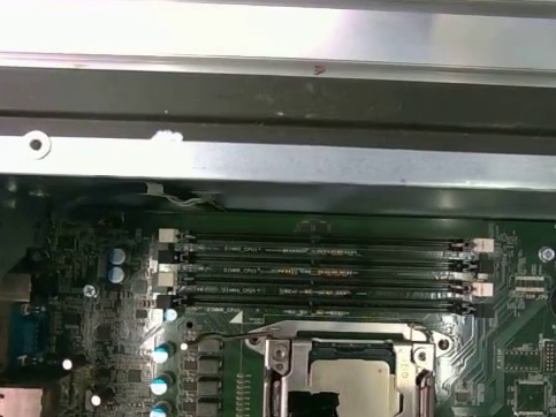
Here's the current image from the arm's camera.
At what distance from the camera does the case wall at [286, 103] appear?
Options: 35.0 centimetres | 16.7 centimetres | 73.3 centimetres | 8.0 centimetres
8.0 centimetres
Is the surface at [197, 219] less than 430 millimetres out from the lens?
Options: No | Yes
Yes
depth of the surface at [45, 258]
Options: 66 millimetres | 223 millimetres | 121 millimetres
223 millimetres
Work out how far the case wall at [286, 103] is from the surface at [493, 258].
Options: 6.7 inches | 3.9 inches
6.7 inches
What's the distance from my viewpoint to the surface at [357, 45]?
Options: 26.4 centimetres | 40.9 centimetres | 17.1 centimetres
26.4 centimetres
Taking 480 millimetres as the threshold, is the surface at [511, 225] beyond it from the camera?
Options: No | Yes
No
